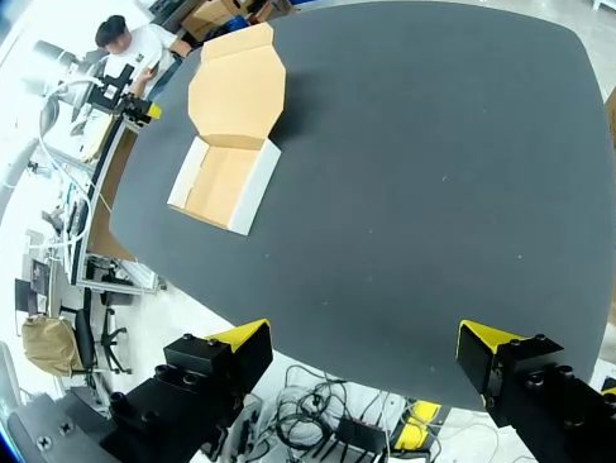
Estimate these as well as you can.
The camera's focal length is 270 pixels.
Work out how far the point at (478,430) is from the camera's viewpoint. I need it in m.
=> 0.663 m.
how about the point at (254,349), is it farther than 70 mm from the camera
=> Yes.
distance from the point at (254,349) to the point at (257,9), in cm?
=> 238.8 cm.
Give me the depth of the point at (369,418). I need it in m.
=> 0.811 m.
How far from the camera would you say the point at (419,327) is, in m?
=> 0.263 m.
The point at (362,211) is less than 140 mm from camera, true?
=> No.
